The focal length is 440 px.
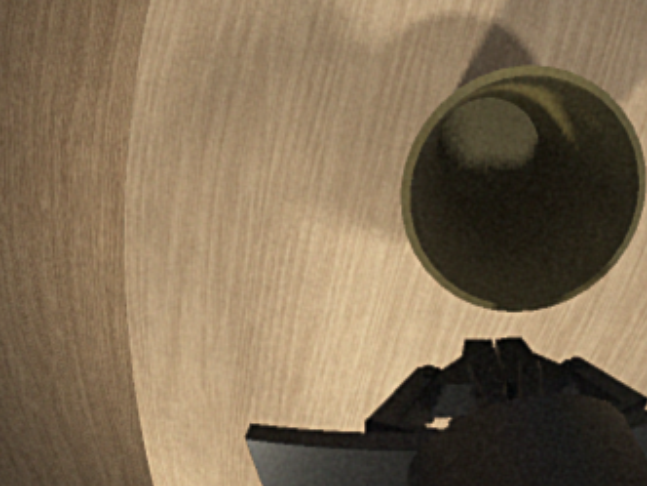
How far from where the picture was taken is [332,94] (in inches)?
8.52

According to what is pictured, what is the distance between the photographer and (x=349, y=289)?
258 millimetres

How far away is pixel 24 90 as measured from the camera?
0.938 m

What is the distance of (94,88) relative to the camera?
0.892 metres

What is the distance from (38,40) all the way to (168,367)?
1.024 meters

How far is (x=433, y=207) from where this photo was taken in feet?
0.576

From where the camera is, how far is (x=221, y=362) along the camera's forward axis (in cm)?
30.1

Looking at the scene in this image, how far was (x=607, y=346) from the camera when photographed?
0.792 feet

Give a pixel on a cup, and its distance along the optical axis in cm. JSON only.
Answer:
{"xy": [523, 188], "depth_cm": 20.8}

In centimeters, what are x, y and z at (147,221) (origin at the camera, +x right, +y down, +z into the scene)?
(-11.5, -1.1, 26.9)

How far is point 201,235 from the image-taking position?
0.264m

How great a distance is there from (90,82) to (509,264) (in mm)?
1030

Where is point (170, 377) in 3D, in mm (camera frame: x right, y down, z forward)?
(-122, 105, 320)
